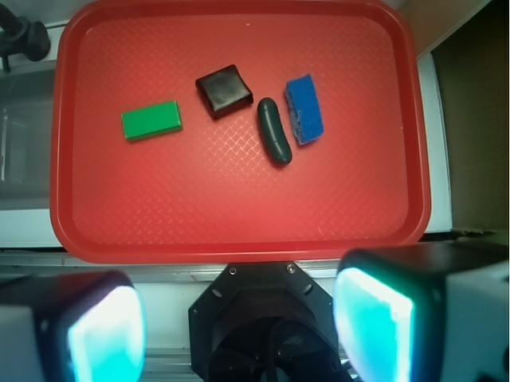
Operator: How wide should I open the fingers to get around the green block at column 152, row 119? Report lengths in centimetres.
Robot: 3.2 centimetres
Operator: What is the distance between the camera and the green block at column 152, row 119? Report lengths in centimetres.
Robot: 27.8 centimetres
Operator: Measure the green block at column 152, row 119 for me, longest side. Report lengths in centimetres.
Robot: 6.2 centimetres
